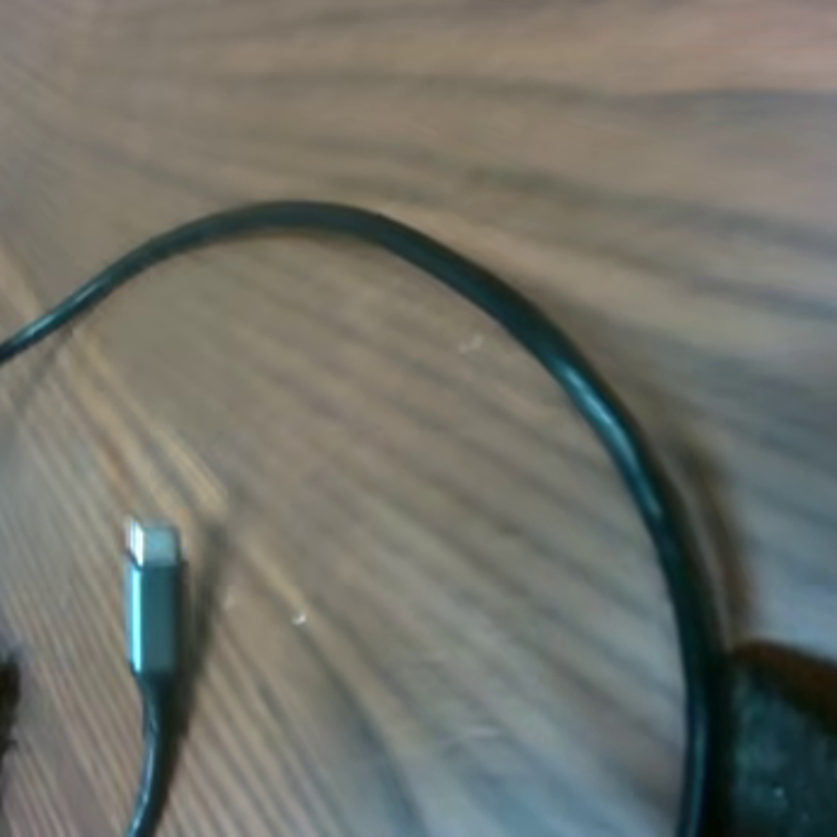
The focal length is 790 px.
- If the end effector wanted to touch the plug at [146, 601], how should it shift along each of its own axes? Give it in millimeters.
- 47 millimetres left, 34 millimetres down and 57 millimetres forward
